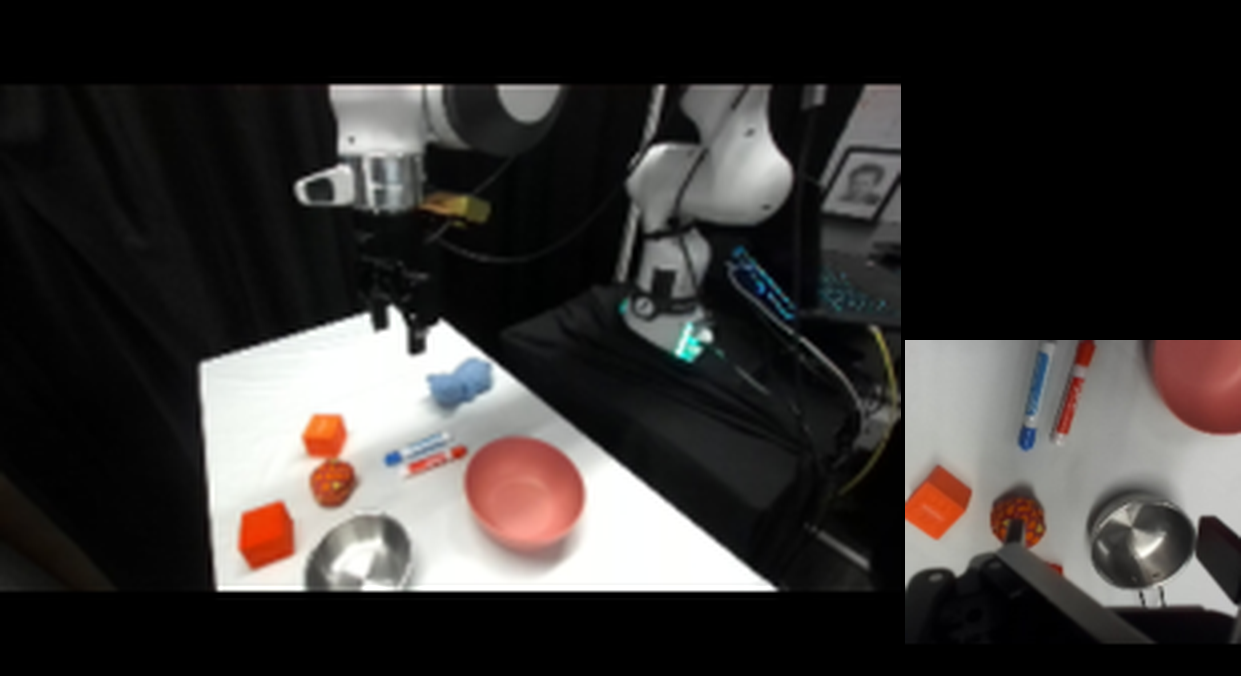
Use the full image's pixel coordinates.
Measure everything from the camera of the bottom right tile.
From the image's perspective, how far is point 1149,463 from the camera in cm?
42.7

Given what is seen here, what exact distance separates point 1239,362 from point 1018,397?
10.28 inches

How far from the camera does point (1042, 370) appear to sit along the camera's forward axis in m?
0.340

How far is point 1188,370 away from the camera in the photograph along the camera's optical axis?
0.375m

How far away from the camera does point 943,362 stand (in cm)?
33.6

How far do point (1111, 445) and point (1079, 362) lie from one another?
11.1cm

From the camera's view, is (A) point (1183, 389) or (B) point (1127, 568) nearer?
(A) point (1183, 389)

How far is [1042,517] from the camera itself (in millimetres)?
409

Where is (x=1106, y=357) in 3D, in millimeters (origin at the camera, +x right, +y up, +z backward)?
(38, 172, -358)

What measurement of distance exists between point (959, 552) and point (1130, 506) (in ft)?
0.804

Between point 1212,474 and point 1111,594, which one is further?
point 1111,594

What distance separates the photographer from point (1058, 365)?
355 millimetres

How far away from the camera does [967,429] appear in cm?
37.3

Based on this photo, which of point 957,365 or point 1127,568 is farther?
point 1127,568

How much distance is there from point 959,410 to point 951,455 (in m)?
0.058

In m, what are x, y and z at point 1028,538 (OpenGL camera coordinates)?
(-0.055, -0.037, -0.397)

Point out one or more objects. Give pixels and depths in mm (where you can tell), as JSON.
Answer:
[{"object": "red ball", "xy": [1018, 514]}, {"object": "red marker", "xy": [1071, 389], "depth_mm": 354}, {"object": "pink bowl", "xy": [1234, 365], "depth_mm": 380}, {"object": "blue marker", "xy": [1036, 392], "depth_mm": 351}]

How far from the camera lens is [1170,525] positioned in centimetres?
45.0
